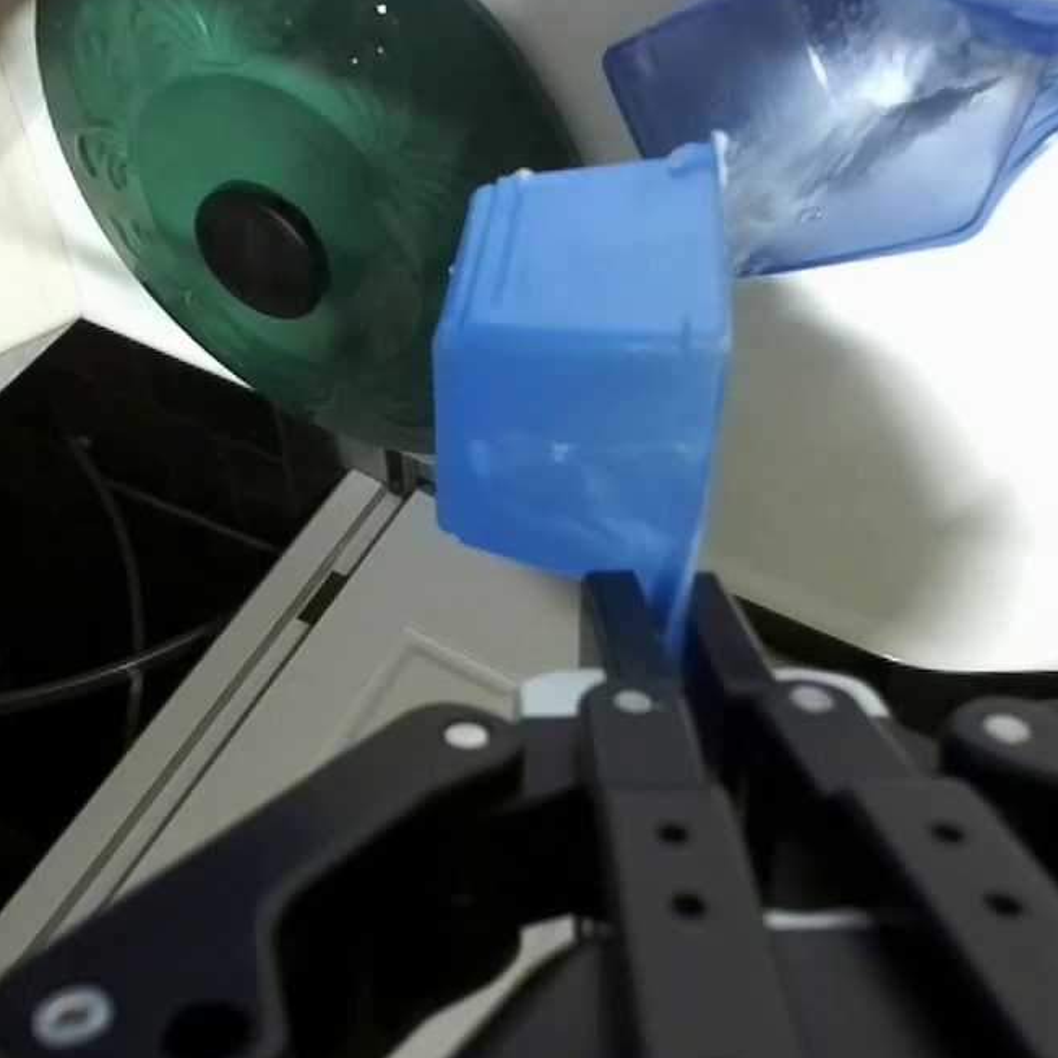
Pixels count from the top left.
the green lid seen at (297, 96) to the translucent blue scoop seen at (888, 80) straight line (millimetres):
204
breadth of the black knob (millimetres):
52
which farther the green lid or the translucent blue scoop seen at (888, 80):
green lid
